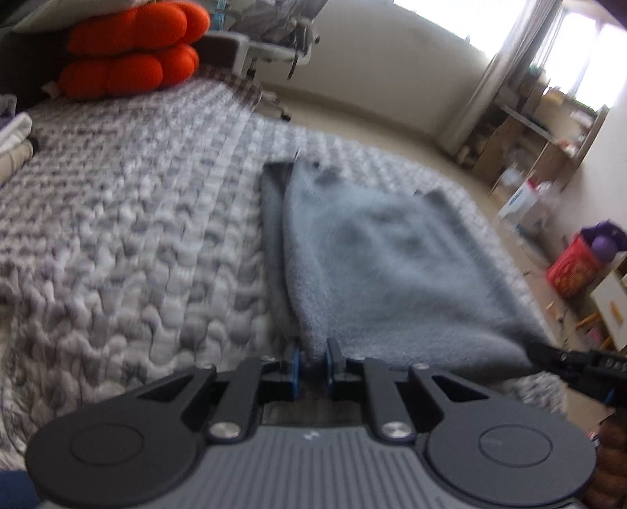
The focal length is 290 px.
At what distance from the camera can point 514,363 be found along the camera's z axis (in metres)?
0.182

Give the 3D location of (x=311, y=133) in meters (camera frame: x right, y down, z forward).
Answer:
(0.002, -0.250, 0.472)

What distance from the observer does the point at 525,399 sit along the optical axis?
22.9 cm

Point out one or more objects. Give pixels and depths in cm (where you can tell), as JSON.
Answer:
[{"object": "red box", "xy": [572, 266]}, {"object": "quilted grey bedspread", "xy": [129, 235], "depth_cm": 20.5}, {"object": "light grey-blue fleece garment", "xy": [384, 259], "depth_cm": 24.5}]

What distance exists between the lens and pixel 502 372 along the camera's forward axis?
183mm

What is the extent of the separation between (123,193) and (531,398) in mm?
475

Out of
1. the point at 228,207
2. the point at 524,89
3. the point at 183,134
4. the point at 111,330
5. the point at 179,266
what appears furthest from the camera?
the point at 524,89

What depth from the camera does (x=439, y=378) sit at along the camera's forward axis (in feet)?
0.281

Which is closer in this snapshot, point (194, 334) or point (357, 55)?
point (194, 334)

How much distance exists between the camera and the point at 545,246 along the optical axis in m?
1.571

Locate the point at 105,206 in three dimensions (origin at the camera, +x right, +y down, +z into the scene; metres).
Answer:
(-0.193, -0.065, 0.220)

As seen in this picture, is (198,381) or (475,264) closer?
(198,381)

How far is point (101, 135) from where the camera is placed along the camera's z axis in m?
0.334

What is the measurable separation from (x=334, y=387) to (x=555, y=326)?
1.606m

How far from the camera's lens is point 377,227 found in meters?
0.281

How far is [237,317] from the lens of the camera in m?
0.200

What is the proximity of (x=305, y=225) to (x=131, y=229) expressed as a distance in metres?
0.149

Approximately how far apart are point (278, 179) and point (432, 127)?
8.413ft
